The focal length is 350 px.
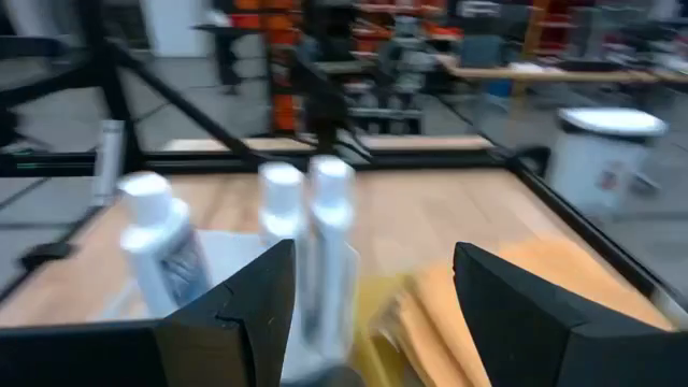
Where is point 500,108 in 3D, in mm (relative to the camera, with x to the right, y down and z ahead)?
(1823, -1053, 4100)

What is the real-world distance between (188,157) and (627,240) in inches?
88.95

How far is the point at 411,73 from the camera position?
2.23 metres

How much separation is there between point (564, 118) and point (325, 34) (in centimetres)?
187.9

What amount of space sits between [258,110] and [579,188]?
2312 mm

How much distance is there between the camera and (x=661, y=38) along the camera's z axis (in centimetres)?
240.2

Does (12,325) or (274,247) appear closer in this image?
(274,247)

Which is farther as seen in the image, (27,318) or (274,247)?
(27,318)

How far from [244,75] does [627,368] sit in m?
2.92

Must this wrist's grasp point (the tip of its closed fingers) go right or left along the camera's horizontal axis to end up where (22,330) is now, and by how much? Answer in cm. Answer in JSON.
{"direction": "left", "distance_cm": 4.3}

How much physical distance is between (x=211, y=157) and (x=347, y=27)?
15.14 inches

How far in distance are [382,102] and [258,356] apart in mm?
2428

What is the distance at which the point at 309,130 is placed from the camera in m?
0.65

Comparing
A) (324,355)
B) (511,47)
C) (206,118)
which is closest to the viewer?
(324,355)

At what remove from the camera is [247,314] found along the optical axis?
0.206 feet

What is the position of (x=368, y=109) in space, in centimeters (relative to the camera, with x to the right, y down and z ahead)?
(14.6, -58.5, 231.8)

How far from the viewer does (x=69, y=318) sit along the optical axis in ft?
1.20

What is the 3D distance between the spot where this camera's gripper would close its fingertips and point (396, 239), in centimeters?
39.3

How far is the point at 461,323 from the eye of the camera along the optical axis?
27.0 cm

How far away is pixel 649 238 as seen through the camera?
6.330 feet

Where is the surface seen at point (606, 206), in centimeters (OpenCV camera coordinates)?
(150.6, 5.7, 199.3)

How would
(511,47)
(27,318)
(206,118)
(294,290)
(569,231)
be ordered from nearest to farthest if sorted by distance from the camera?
1. (294,290)
2. (27,318)
3. (569,231)
4. (206,118)
5. (511,47)

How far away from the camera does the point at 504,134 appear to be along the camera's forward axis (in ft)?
10.83

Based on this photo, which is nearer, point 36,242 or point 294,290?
point 294,290

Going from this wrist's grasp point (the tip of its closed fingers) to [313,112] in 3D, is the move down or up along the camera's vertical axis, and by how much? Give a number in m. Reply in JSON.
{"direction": "up", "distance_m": 0.171}

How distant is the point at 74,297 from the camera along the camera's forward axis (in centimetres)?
39.1

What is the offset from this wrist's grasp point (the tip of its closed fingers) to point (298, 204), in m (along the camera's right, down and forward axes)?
(-0.046, -0.013, 0.148)
